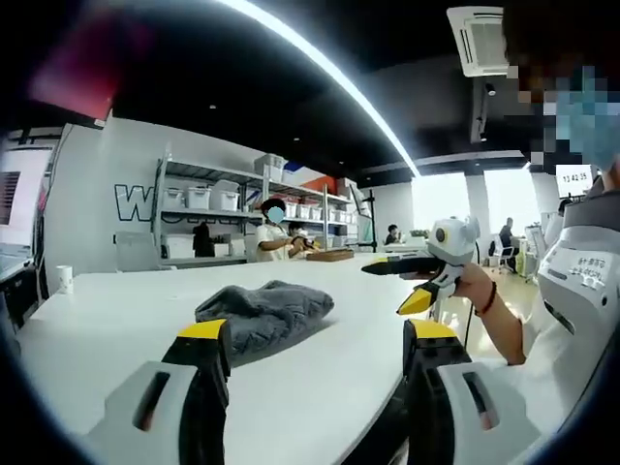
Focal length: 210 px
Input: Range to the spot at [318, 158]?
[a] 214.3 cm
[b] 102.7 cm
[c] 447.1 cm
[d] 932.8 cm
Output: [c]
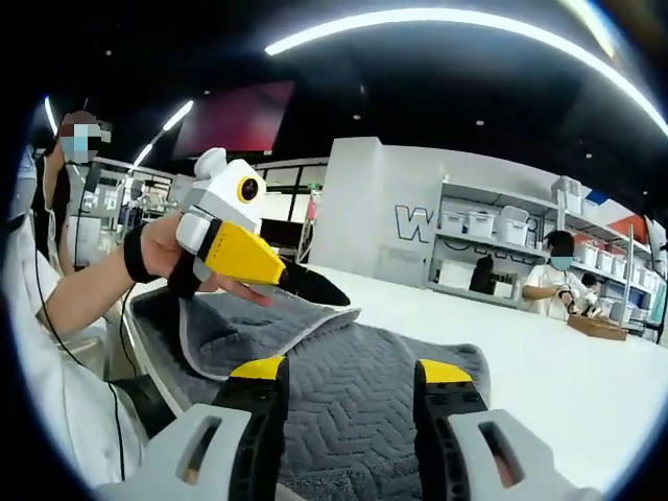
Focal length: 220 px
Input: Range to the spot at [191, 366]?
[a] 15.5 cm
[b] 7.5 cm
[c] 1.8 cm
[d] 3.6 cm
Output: [a]
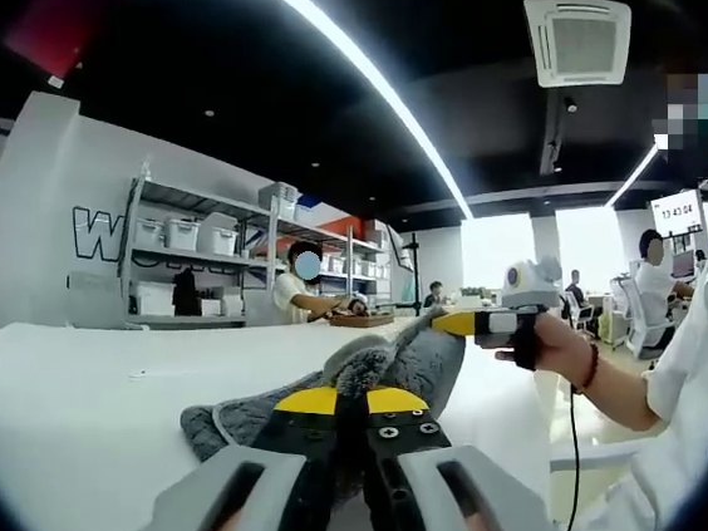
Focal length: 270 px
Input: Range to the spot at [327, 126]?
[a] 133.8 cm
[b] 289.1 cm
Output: [b]
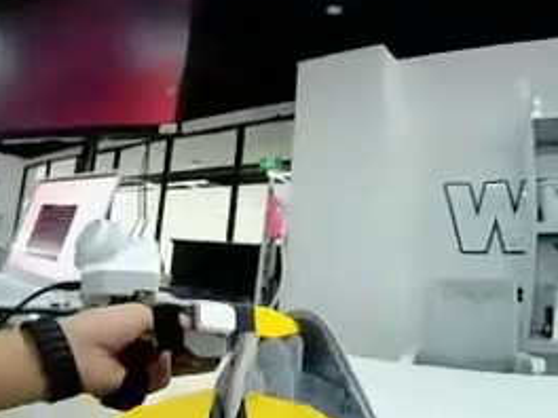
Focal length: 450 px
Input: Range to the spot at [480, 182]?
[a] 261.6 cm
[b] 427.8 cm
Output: [a]
